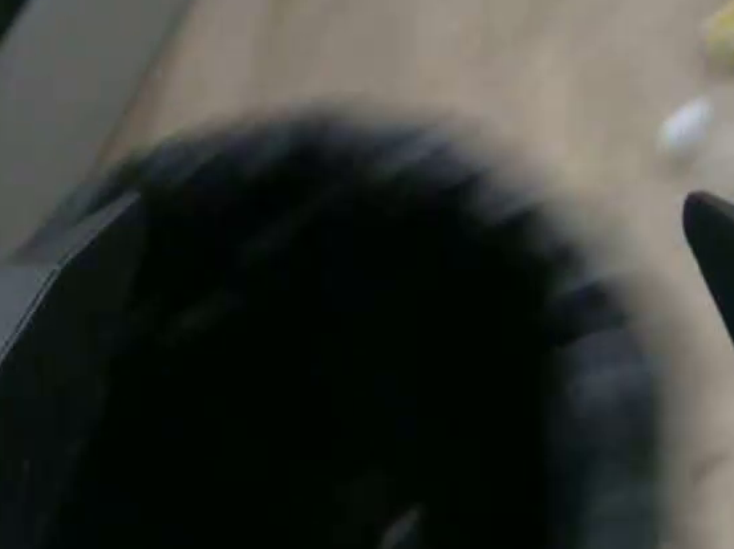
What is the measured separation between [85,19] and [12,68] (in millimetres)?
125

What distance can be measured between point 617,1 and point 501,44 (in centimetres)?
15.2

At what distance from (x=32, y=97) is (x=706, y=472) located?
25.76 inches

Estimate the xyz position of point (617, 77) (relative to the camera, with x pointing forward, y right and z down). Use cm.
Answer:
(71.0, 27.6, -16.4)

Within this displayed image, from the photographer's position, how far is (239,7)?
0.925m

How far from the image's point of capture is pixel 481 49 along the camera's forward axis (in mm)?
776

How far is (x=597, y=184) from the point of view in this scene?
62.8 centimetres

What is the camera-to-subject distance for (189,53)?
88.2 cm

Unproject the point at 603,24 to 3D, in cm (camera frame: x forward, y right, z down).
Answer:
(76.6, 28.2, -22.5)

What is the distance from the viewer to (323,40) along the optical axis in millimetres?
843

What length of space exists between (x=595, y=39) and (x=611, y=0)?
0.232 ft

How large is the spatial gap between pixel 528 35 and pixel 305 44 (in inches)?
11.19

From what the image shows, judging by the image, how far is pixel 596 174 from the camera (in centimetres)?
63.4

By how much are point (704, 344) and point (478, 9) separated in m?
0.442

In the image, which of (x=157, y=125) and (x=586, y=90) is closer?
(x=586, y=90)

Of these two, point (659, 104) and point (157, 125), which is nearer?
point (659, 104)

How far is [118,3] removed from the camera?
774mm

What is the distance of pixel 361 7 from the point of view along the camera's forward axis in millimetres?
867

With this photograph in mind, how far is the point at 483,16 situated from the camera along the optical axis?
815mm

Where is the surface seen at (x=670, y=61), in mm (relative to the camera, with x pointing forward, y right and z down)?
(710, 335, -177)
